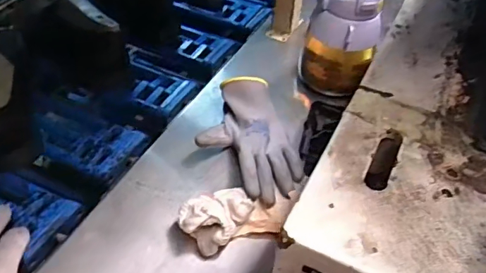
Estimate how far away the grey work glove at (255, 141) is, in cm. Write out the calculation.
Edges: (220, 91), (303, 173)
Actual size ≈ 15.4 cm
Size in the image = √((303 − 220)² + (173 − 91)²) = 117 px
Focal length ≈ 460 px
Distance from the camera = focal length × actual size ÷ size in the image = 460 × 15.4 ÷ 117 = 60.5 cm
